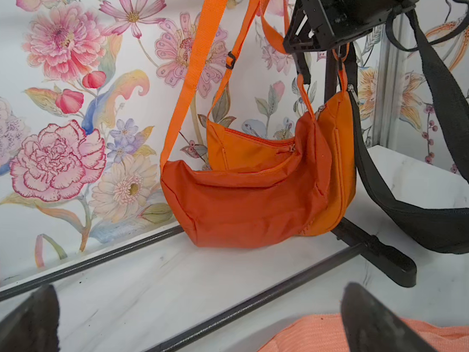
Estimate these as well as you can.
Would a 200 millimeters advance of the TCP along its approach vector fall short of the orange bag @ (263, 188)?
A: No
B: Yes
B
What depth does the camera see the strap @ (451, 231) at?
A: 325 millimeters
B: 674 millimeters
A
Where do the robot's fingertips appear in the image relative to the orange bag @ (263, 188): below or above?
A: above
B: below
B
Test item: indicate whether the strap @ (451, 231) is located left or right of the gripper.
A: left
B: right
B
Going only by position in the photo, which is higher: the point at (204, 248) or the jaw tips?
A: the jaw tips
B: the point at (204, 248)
B
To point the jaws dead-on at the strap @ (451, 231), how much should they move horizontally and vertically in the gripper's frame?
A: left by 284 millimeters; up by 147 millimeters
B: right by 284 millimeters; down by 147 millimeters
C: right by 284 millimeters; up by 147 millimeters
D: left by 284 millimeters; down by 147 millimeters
B
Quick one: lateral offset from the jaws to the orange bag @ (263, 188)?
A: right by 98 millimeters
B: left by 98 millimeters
A
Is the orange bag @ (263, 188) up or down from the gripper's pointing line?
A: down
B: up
A
